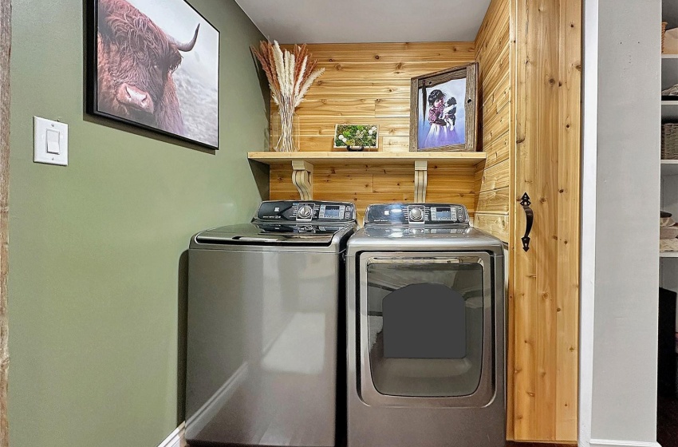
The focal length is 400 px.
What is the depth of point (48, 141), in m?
1.079
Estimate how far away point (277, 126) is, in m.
2.492
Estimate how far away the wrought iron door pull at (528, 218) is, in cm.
172.0
